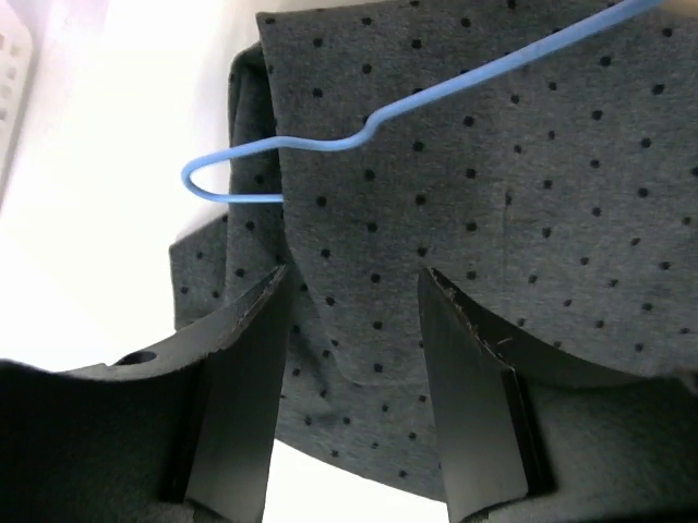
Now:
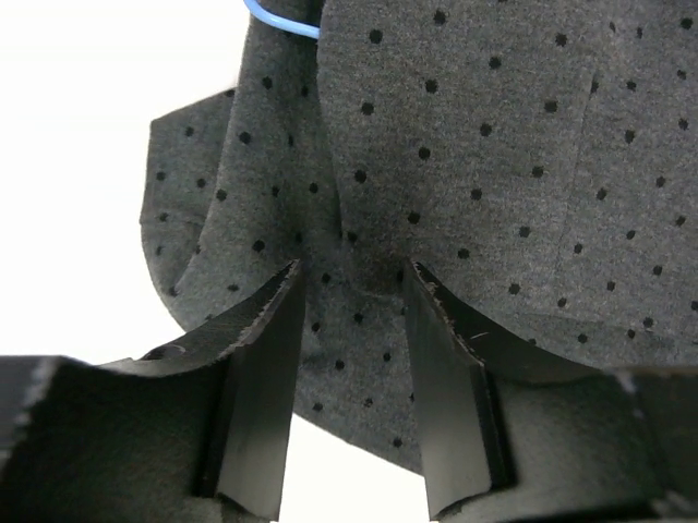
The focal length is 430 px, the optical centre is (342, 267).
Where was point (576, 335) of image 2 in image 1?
hidden
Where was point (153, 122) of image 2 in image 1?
[170, 248]
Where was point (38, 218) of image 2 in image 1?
[101, 340]
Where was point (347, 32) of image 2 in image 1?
[300, 196]
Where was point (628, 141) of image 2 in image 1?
[546, 236]
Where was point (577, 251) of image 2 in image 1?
[520, 324]
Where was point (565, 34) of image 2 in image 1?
[473, 168]
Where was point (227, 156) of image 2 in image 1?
[229, 293]
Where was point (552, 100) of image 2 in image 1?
[471, 222]
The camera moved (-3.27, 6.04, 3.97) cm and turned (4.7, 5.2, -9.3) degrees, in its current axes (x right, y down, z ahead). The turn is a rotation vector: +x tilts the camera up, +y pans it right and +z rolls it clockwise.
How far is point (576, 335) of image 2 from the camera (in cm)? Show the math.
Match in image 1: hidden, so can't triangulate
Depth ≈ 17.6 cm
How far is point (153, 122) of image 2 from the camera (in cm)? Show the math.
Match in image 1: (170, 248)
Lens distortion: small
Corrected for the turn = (170, 248) rotated by (-4.7, -5.2, 9.3) degrees = (126, 251)
Shift in y = 251 - 122 = 129 px
Pixels from centre = 251 - 267 = -16 px
Depth = (focal length × move down - pixels from centre × move ahead) / shift = (430 × 6.04 - (-16) × 3.97) / 129 = (2597.2 - (-63.52)) / 129 = 2660.72 / 129 = 20.6 cm
